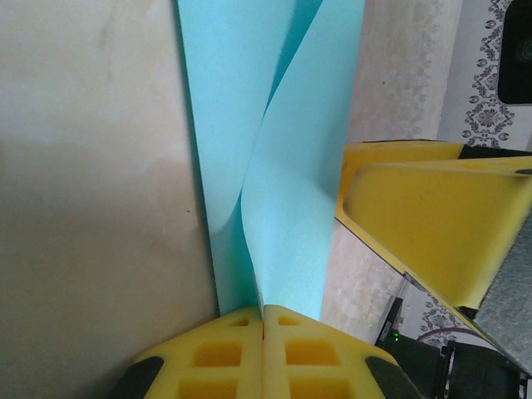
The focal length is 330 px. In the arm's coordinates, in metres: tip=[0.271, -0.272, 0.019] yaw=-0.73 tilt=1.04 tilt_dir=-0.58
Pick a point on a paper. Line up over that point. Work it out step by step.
Paper: pixel (270, 64)
Going straight down, the gripper lands at: (240, 312)
Gap right in the picture ~ 0.006 m
Gap up in the picture ~ 0.068 m
Picture right, in the arm's axes = (cos(yaw), sin(yaw)) = (cos(-0.73), sin(-0.73)) = (0.745, -0.667)
Picture up, in the arm's axes = (-sin(yaw), cos(yaw)) = (0.667, 0.745)
Move = gap right * picture right + gap up * picture up = 0.006 * (0.745, -0.667) + 0.068 * (0.667, 0.745) = (0.050, 0.047) m
New position = tip + move = (0.271, -0.272) + (0.050, 0.047) = (0.321, -0.225) m
Length of the move = sqrt(0.050**2 + 0.047**2) = 0.069 m
Lined up before moving (within 0.02 m)? 0.069 >= 0.02, so no
